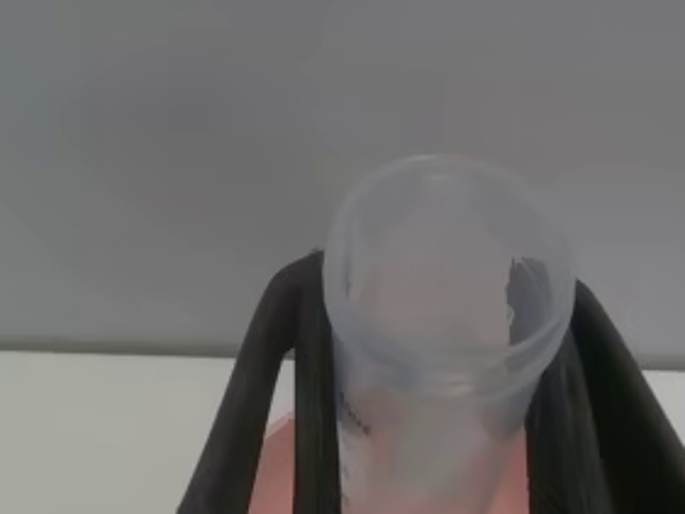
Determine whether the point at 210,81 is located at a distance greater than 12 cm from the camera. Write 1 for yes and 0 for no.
1
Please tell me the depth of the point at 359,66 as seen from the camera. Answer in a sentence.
Relative to the camera, the point at 359,66 sits at a depth of 25.2 cm.
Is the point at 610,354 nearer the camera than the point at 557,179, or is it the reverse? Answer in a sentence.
Weighing the point at 610,354 against the point at 557,179 for camera distance, the nearer is the point at 610,354.
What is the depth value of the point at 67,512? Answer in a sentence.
The point at 67,512 lies at roughly 30.1 cm from the camera.
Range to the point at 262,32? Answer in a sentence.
In camera coordinates, the point at 262,32 has a depth of 24.5 cm.
